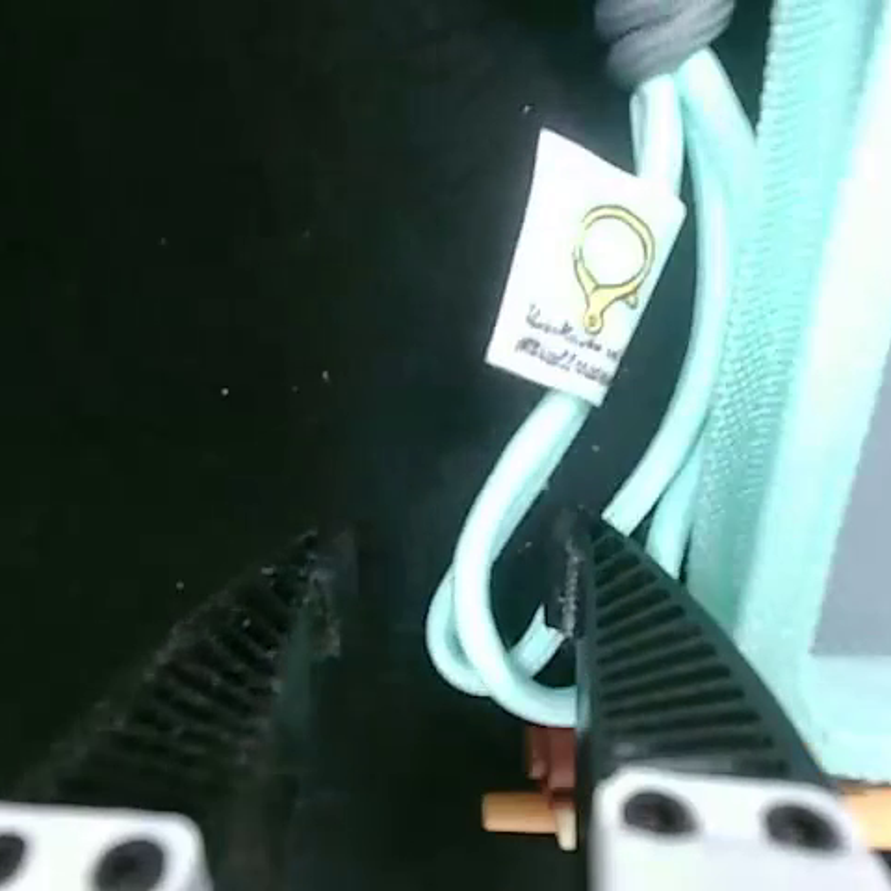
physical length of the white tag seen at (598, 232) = 26 millimeters
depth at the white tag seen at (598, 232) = 99 millimeters
